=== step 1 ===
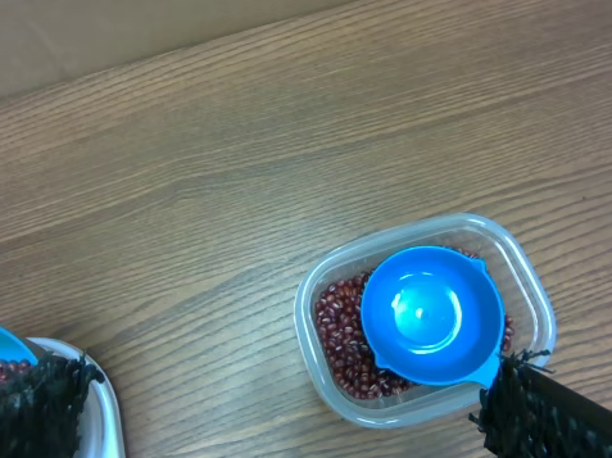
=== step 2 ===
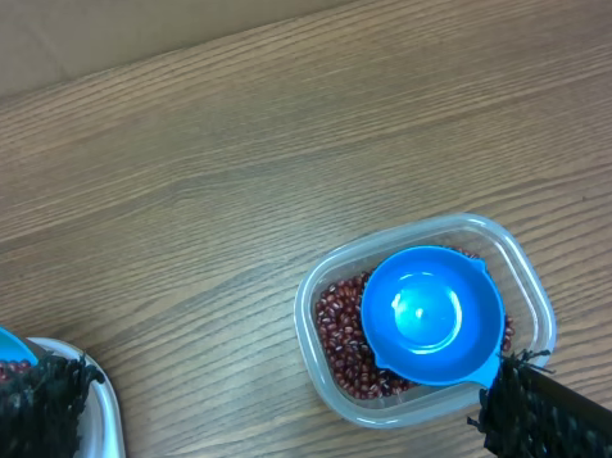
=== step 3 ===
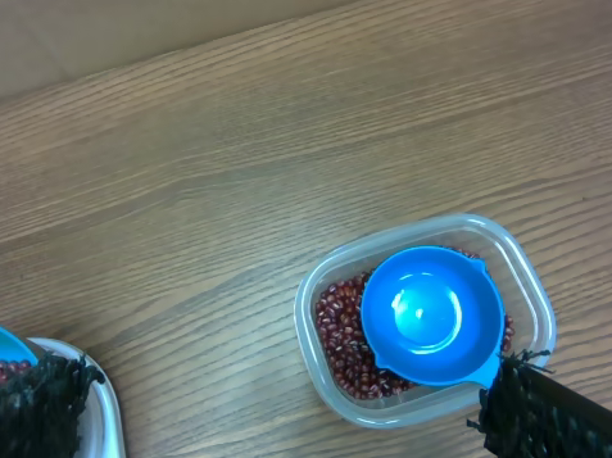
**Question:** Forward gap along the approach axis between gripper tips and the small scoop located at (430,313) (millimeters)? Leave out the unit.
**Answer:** 169

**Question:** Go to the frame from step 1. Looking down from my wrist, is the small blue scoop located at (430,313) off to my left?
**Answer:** No.

